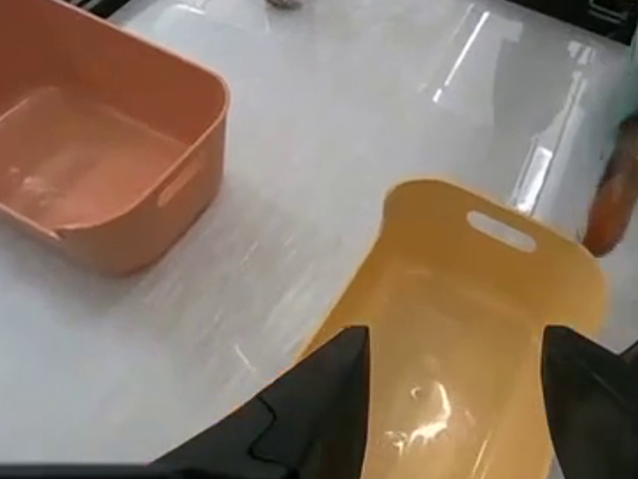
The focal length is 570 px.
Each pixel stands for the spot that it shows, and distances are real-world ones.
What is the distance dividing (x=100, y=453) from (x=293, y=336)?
0.127 metres

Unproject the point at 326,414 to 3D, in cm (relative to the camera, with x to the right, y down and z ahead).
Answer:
(0.1, 2.1, 6.9)

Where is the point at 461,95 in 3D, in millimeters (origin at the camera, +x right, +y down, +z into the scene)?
(130, -130, 505)

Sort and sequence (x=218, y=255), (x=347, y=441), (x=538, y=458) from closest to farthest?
(x=347, y=441)
(x=538, y=458)
(x=218, y=255)

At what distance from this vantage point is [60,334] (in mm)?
380

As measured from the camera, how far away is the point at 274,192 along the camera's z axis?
1.454 ft

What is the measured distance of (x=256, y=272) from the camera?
404 millimetres

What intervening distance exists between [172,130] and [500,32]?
335mm

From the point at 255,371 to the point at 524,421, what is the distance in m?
0.169

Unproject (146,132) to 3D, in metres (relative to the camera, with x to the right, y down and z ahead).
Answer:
(-0.130, -0.082, 0.466)

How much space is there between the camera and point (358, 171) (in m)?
0.455

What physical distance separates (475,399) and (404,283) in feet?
0.303

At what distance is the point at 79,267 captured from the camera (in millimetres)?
406

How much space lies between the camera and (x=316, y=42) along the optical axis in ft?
1.771

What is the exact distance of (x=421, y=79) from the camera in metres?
0.516

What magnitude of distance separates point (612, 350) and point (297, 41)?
38.4 cm

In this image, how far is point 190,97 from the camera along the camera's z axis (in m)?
0.417

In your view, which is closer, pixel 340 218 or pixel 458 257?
pixel 458 257

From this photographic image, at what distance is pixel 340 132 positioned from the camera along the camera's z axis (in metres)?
0.478

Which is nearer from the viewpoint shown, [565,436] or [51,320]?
[565,436]

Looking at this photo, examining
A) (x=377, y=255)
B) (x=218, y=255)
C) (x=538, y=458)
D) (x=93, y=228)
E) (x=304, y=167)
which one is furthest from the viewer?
(x=304, y=167)

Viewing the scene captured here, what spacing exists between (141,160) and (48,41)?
0.357 feet

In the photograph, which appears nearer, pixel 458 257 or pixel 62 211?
pixel 458 257
